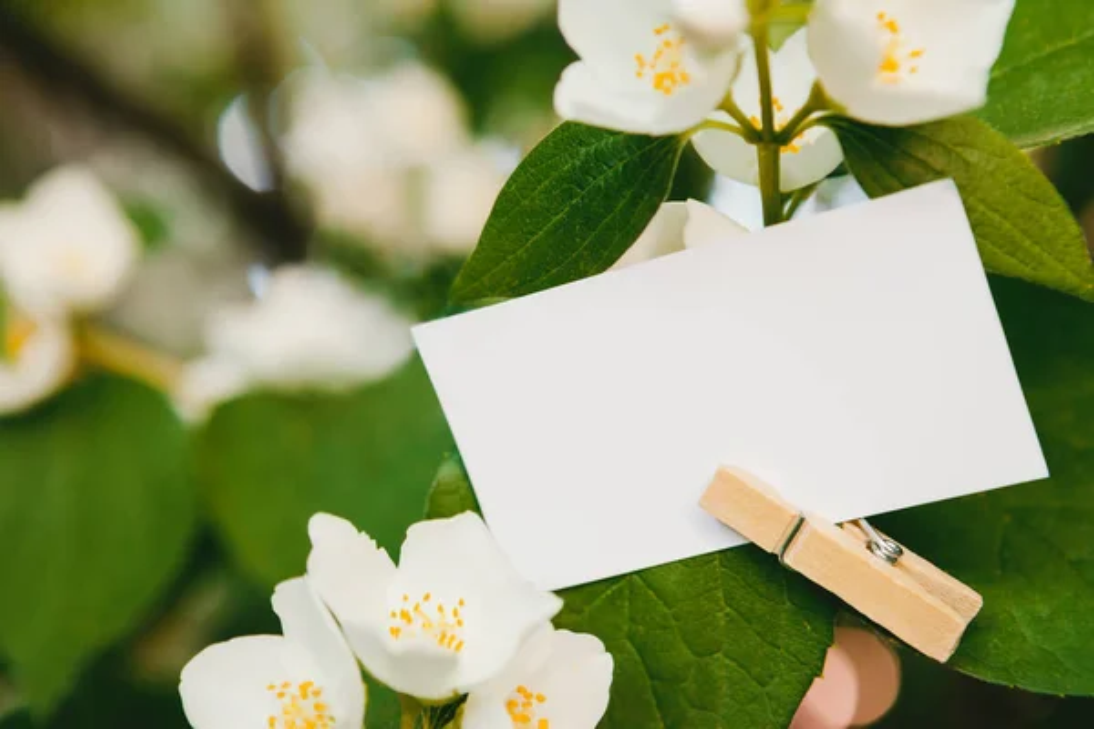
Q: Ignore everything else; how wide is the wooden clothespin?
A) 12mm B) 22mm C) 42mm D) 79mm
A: A
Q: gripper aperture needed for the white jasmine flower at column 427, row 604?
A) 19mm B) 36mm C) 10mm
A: B
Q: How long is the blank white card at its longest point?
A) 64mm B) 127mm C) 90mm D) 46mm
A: C
